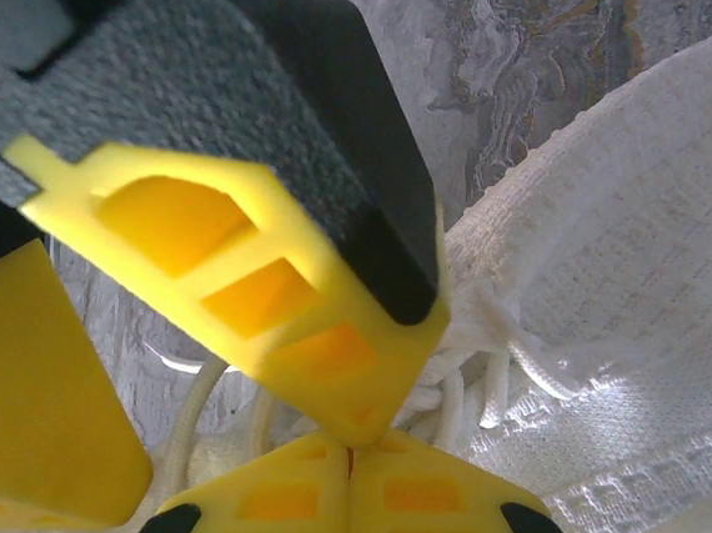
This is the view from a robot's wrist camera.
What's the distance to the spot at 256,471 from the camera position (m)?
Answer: 0.073m
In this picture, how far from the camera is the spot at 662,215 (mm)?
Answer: 107mm
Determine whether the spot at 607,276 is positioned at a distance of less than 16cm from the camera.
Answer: yes
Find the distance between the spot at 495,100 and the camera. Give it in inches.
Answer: 6.5in
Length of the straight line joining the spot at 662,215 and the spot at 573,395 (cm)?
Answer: 4.5cm
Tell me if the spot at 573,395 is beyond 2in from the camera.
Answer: yes
